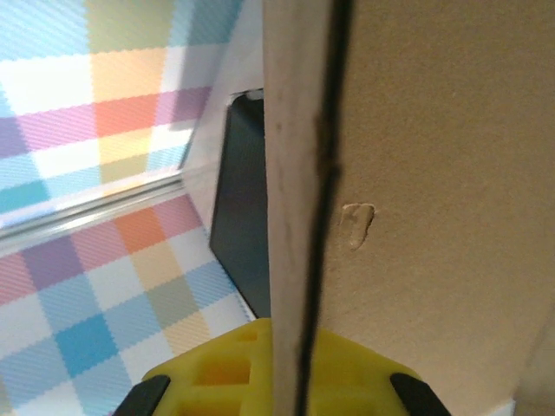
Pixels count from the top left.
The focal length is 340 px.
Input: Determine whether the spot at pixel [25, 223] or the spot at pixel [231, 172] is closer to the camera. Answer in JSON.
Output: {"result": "spot at pixel [231, 172]"}
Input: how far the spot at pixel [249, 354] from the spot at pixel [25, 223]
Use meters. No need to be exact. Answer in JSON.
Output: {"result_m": 0.74}
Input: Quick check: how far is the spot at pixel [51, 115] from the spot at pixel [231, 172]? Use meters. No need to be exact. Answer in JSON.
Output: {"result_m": 0.24}
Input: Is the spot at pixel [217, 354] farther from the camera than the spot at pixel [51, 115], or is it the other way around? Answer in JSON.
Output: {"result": "spot at pixel [51, 115]"}
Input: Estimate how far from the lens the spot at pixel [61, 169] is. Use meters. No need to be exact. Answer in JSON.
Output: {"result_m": 0.54}
